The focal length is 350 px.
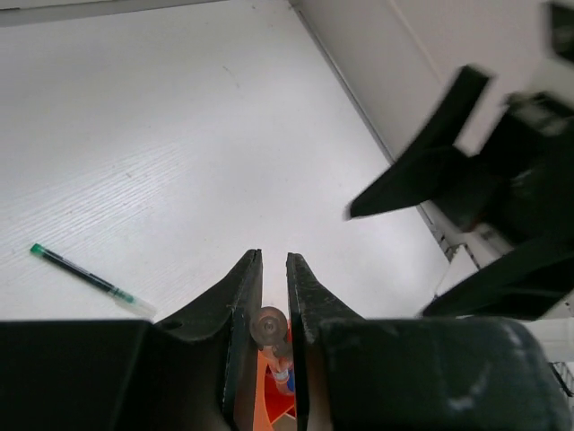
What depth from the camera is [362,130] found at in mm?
755

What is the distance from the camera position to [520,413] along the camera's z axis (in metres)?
0.029

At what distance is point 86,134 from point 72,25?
0.151m

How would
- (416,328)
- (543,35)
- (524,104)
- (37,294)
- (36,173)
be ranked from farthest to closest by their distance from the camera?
(543,35)
(36,173)
(37,294)
(524,104)
(416,328)

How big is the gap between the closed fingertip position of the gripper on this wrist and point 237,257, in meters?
0.344

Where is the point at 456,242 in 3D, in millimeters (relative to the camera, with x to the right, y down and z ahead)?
(412, 55, 860)

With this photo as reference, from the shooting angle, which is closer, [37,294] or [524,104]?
[524,104]

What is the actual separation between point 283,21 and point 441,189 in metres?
0.590

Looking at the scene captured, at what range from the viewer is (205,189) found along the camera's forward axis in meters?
0.487

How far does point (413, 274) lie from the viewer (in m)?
0.713

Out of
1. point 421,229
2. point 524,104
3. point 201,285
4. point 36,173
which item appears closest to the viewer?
point 524,104

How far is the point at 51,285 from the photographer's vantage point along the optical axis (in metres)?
0.352

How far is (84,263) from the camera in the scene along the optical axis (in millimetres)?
375

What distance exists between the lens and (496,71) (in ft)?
2.138

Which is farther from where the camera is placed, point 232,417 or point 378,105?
point 378,105

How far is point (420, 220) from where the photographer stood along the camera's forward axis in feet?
2.576

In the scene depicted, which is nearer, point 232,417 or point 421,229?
point 232,417

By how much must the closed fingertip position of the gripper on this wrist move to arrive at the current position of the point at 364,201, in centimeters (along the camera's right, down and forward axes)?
(5.7, -2.9, 9.1)

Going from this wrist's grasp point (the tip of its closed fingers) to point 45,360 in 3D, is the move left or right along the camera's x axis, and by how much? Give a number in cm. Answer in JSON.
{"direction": "left", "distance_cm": 1.7}

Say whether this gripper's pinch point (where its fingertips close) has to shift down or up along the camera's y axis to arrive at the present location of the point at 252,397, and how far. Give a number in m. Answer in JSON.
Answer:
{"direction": "down", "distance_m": 0.039}

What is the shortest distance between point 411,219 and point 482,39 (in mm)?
364

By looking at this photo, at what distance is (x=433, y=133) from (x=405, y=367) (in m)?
0.225

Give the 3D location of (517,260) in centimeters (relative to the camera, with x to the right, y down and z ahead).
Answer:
(11.6, 2.1, 17.8)

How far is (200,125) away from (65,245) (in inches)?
9.59

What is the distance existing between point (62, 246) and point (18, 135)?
0.424 feet

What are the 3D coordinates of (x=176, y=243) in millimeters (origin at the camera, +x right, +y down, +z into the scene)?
(-142, 29, 440)

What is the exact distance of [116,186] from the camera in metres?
0.416
